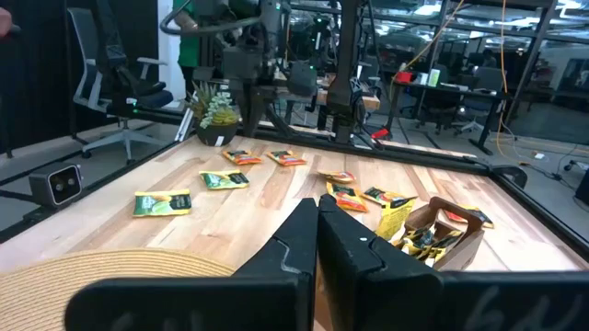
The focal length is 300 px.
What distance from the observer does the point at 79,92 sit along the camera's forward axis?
2.221 m

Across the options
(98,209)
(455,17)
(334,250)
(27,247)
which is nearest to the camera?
(334,250)

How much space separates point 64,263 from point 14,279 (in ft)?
0.125

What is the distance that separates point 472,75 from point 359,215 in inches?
159.56

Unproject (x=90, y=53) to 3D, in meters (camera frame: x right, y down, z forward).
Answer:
(-1.451, -0.794, 2.132)

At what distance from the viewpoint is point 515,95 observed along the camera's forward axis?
12.621 feet

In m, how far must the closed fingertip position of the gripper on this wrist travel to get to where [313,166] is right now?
0.536

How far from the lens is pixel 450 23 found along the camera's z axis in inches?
146.20

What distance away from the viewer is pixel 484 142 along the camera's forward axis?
4.024 m

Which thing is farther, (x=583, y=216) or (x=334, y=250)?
(x=583, y=216)

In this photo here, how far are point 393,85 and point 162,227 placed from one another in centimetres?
372.6

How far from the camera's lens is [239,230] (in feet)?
1.317

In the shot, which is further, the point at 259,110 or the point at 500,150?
the point at 500,150

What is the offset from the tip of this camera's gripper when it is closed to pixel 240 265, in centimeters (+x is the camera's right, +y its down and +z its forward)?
(-7.0, 9.6, 23.1)

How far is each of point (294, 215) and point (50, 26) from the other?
3.069 metres

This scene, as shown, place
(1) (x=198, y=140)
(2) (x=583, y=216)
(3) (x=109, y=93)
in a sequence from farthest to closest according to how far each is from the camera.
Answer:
(2) (x=583, y=216) → (3) (x=109, y=93) → (1) (x=198, y=140)

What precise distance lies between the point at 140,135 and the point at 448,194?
9.181ft

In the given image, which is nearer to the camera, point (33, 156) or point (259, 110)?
point (259, 110)

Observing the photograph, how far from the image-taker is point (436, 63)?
12.718 ft

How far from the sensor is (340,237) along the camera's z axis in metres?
0.076

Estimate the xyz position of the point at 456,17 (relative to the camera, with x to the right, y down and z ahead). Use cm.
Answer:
(204.4, -181.9, 368.8)

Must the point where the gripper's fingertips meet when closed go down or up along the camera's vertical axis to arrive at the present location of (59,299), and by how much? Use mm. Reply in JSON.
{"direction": "down", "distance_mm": 103}

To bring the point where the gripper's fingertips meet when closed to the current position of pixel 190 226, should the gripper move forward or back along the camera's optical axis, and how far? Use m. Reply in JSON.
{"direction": "forward", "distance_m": 0.285}

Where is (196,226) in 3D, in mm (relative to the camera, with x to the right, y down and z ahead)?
(-127, 83, 396)

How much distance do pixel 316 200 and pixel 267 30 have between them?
271 mm

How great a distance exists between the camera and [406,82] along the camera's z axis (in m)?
3.594

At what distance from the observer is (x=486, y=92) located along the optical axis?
364.9cm
